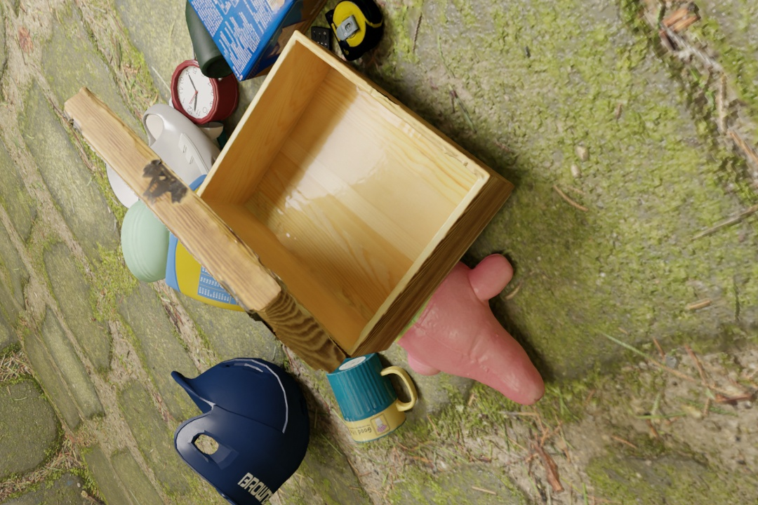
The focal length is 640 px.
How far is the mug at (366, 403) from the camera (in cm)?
91.2
